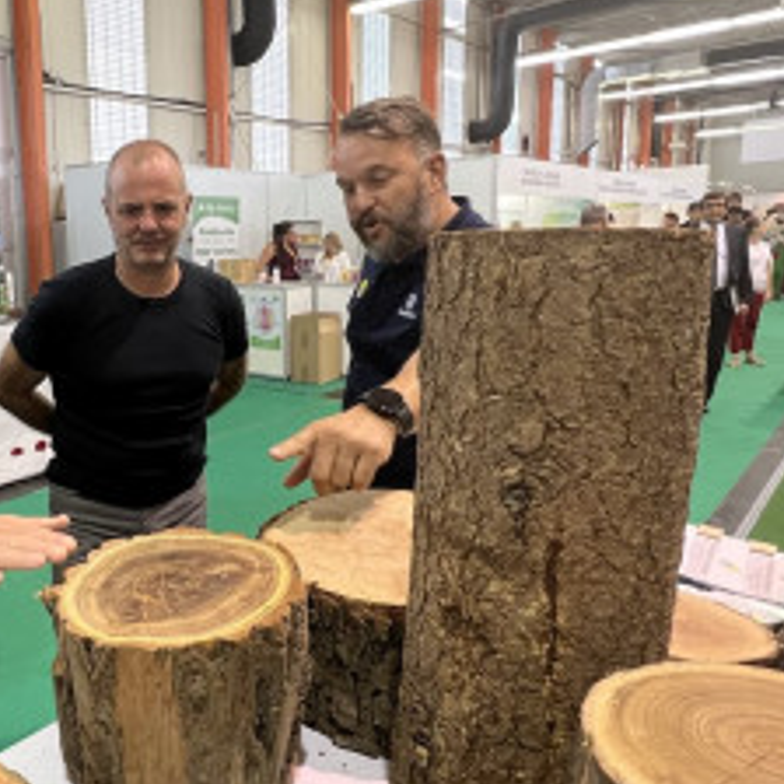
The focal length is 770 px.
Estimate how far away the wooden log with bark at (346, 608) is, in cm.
102.7
